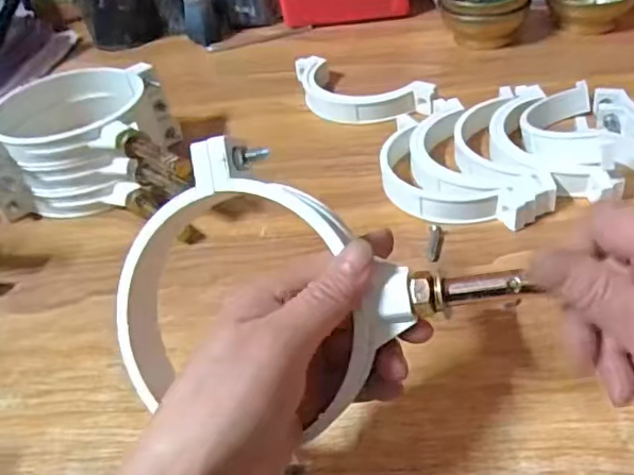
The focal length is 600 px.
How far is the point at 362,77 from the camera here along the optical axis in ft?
2.01

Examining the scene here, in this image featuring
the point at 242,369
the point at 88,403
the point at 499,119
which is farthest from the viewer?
the point at 499,119

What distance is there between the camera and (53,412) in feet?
1.13

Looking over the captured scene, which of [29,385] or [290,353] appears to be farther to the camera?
[29,385]

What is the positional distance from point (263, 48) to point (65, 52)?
0.836 feet

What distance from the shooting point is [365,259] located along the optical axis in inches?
9.08

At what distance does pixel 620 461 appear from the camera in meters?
0.26

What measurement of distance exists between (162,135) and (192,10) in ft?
0.87

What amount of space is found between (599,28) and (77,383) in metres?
0.60

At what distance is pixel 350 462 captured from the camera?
288 mm

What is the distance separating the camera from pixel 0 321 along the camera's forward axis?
16.12 inches

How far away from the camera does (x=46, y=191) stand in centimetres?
47.7

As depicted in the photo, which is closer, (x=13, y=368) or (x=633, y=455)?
(x=633, y=455)

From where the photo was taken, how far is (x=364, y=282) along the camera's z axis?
230 mm

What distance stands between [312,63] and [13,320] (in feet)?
1.14

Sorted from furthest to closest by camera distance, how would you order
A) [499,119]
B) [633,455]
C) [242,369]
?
[499,119] > [633,455] > [242,369]

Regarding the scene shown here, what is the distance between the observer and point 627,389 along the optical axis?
0.723 ft

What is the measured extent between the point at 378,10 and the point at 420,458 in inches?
22.21

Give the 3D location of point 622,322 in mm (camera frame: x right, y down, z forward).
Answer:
(103, 29, 191)

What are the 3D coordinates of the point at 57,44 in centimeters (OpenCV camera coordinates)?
(-31.2, -23.7, 77.2)

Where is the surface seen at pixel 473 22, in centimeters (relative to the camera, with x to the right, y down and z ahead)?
(16.6, -22.7, 61.3)

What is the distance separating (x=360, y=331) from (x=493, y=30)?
49.0 cm

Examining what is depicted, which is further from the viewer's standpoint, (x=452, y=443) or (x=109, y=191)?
(x=109, y=191)
